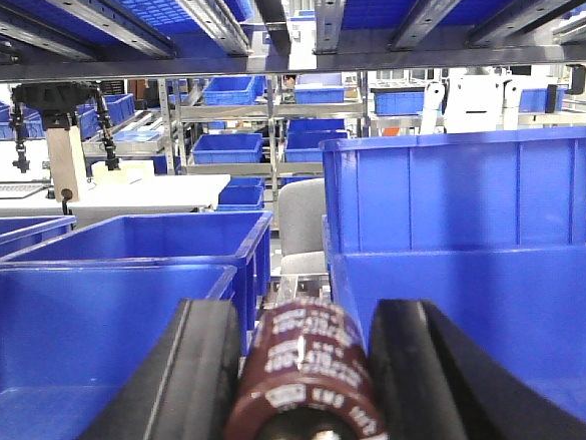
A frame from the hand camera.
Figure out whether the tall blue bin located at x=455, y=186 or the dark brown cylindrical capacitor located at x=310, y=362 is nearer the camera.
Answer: the dark brown cylindrical capacitor
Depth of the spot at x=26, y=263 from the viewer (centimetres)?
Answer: approximately 64.5 cm
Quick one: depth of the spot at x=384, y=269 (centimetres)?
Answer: approximately 59.4 cm
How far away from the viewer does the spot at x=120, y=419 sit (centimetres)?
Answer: approximately 7.9 cm
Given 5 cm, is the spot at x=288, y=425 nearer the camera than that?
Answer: no
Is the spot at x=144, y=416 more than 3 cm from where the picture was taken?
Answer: yes
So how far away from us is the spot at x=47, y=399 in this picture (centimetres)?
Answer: approximately 61.5 cm
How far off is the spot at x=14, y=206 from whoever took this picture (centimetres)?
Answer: approximately 187.6 cm
